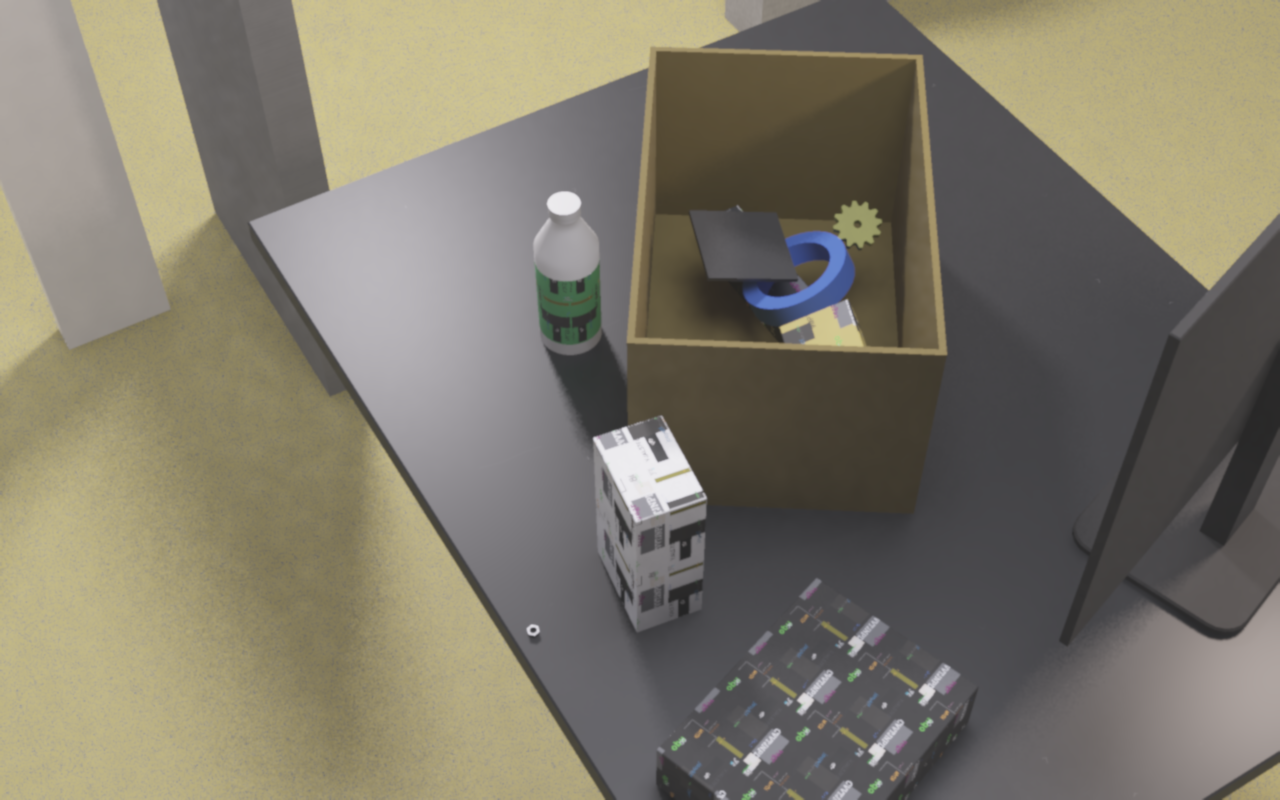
Which of the box at [649, 522] or the tile at [742, 246] is the shorter distance from the camera?
Answer: The box
need distance the bottle at [568, 278] to the box at [649, 522]
Answer in m.
Answer: 0.33 metres
i need the depth for the surface at [702, 302]
Answer in m.
Answer: 1.69 metres
